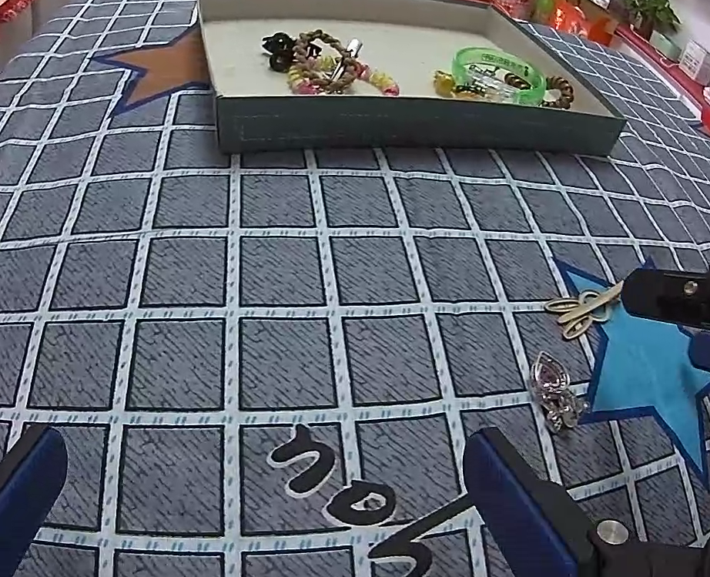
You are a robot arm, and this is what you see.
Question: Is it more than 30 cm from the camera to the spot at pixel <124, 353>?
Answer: No

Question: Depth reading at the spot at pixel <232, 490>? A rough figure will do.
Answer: 14 cm

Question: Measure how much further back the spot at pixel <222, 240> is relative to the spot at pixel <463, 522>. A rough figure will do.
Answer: 5 cm

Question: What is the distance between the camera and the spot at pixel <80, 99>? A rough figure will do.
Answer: 25 cm

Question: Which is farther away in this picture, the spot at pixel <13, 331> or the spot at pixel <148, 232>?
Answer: The spot at pixel <148, 232>

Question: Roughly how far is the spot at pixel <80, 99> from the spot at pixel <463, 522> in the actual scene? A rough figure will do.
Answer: 32 cm

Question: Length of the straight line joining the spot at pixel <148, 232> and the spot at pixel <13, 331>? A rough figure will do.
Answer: 7 cm

